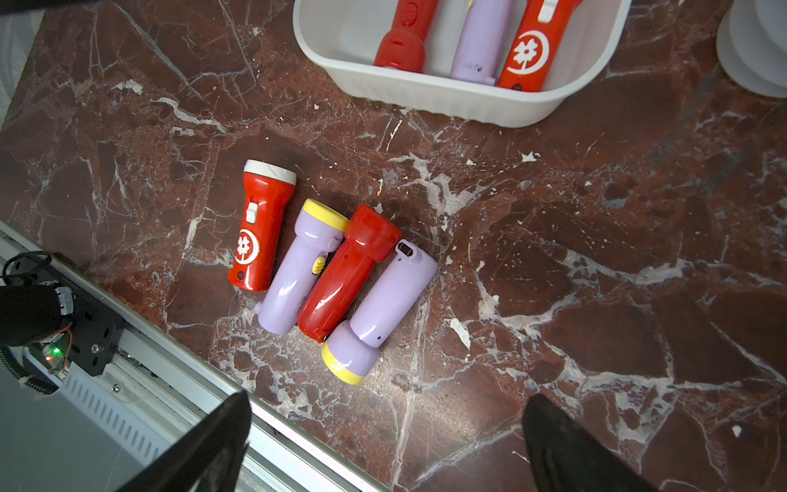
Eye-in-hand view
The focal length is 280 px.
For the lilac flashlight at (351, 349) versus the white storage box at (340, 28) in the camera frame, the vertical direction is down.
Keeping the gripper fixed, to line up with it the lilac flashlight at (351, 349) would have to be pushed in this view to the right.
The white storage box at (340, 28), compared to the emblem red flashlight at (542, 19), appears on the left side in the image.
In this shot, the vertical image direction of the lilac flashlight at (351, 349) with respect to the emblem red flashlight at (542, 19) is down.
